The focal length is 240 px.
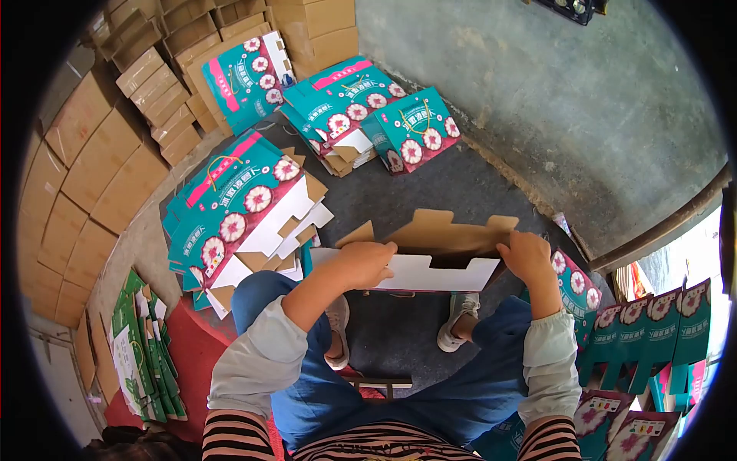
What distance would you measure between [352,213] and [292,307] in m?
0.622

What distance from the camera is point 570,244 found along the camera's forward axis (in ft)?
2.570

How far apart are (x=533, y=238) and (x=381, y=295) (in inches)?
20.71

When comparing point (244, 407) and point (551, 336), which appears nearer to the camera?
point (244, 407)

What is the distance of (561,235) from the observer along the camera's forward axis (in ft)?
2.698

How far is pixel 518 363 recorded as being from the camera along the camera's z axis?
31.1 centimetres

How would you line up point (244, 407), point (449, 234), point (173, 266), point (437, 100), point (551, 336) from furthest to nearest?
point (437, 100) > point (173, 266) > point (449, 234) > point (551, 336) > point (244, 407)

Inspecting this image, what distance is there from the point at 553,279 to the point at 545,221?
80.2cm

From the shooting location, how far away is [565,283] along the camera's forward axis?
0.637m

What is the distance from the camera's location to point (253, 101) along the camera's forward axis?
0.938m

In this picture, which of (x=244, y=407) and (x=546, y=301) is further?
(x=546, y=301)

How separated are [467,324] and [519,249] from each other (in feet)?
1.275

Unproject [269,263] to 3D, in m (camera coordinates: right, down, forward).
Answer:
(-0.296, 0.062, 0.598)

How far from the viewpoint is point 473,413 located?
1.043 feet

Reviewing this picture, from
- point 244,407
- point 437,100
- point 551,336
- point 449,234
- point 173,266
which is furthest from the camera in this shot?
point 437,100

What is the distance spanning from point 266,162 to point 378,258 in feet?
1.883

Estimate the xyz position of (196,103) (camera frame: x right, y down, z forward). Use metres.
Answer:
(-0.931, -0.705, 0.788)

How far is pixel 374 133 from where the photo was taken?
83.0cm

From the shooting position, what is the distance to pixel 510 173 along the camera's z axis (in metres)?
0.926

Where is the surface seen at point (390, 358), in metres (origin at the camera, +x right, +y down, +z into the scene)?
(0.041, 0.371, 0.680)

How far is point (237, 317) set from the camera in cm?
29.1

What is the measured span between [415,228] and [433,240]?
0.041 meters
